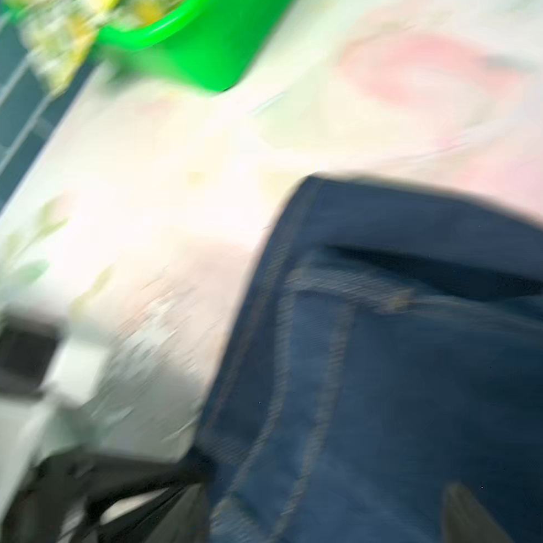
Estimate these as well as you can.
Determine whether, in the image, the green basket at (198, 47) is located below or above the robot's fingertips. Above.
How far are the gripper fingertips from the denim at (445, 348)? 99 millimetres.
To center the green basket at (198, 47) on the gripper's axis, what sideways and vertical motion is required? Left by 111 millimetres, up by 117 millimetres.
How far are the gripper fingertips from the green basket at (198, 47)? 372 millimetres.
